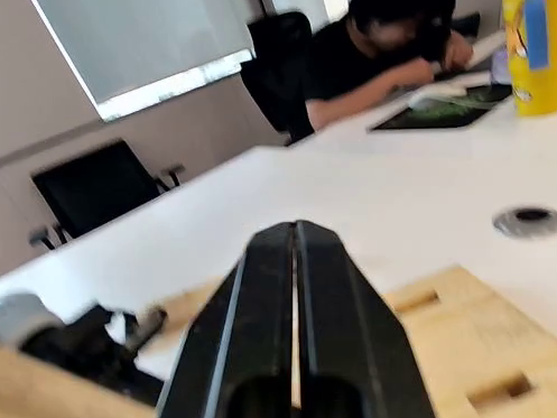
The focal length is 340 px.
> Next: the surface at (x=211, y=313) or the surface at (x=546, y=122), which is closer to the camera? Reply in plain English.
The surface at (x=211, y=313), it seems.
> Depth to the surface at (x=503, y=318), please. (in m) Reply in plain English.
Approximately 0.219 m.
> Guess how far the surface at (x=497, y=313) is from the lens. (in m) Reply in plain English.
Estimated at 0.225 m.
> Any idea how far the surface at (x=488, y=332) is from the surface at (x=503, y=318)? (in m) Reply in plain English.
I get 0.016 m.
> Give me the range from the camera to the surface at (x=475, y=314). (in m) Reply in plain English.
0.230 m.
